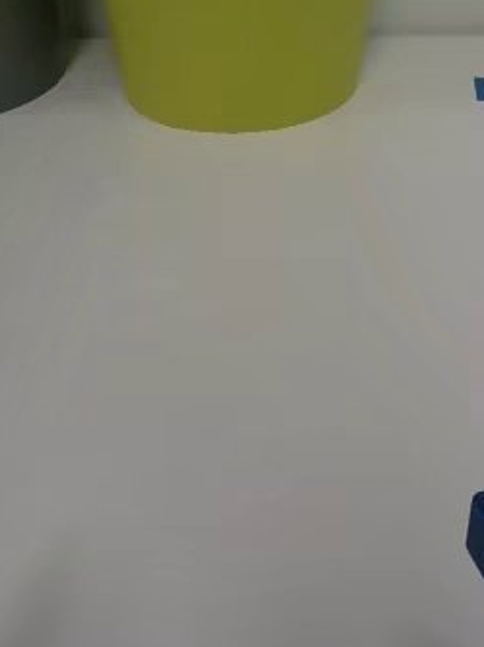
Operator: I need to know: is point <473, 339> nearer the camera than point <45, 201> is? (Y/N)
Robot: Y
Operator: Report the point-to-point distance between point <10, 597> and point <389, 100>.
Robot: about 38.8 cm
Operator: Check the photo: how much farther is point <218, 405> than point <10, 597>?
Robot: about 6.1 cm
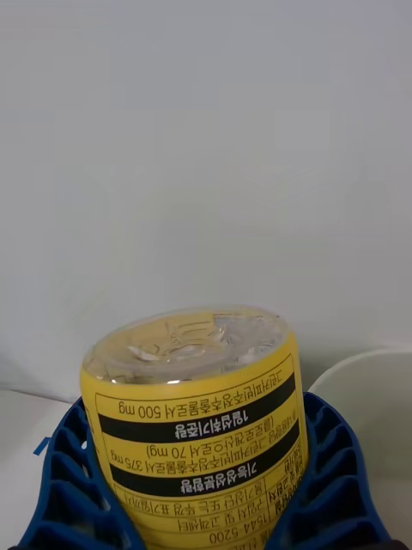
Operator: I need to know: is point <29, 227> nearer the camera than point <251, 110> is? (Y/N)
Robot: N
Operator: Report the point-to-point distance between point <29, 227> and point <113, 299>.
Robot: about 15.0 cm
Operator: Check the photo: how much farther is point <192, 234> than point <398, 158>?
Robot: about 11.2 cm
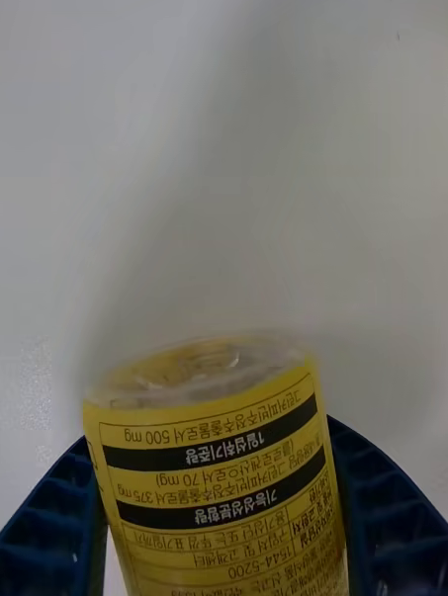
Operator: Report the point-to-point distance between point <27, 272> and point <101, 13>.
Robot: about 8.8 cm
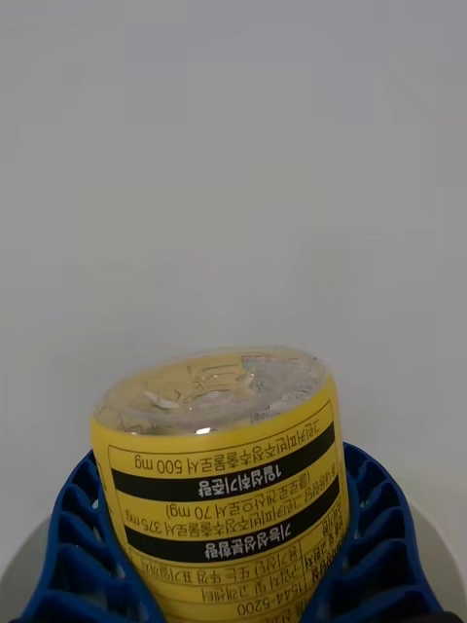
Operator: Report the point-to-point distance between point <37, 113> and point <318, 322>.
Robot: about 33.0 cm
